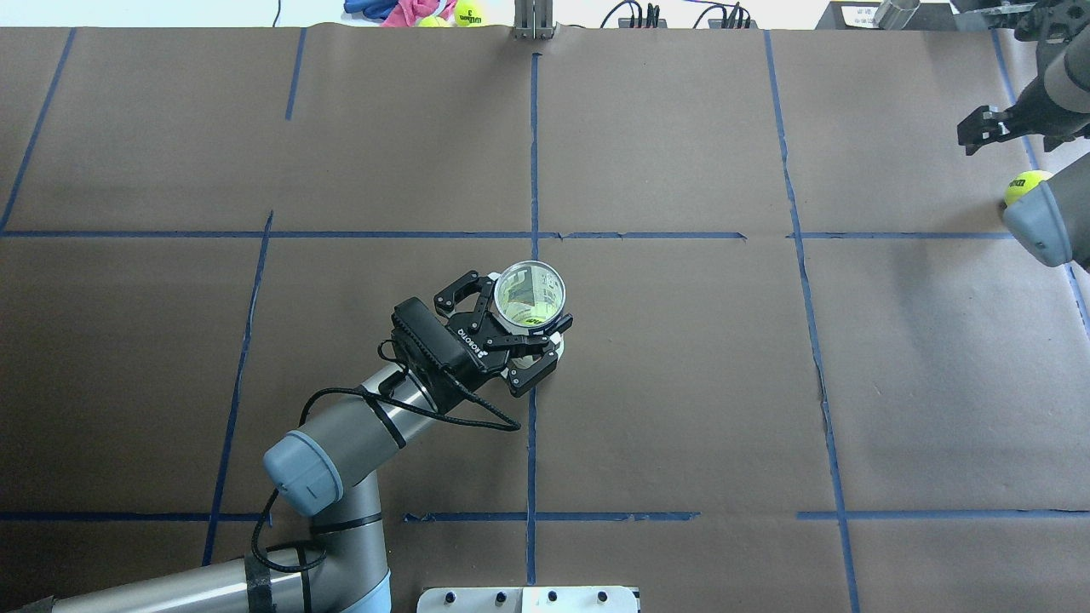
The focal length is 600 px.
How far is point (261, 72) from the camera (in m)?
0.997
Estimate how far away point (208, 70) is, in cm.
100.0
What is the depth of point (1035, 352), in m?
0.840
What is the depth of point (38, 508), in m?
0.751
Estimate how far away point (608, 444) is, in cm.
79.1
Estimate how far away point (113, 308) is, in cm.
85.1
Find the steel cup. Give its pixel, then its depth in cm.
(891, 14), 107.7 cm
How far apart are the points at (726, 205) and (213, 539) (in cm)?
84.4
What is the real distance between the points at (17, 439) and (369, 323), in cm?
46.7
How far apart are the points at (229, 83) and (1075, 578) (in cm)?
139.9
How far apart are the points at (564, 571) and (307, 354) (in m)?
0.449
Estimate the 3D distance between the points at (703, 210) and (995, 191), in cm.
46.2
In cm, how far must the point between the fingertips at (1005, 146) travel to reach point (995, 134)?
7.7
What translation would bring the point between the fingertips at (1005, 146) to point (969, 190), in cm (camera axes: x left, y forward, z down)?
-4.3, 12.8, 3.5
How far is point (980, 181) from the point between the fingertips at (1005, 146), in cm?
15.1
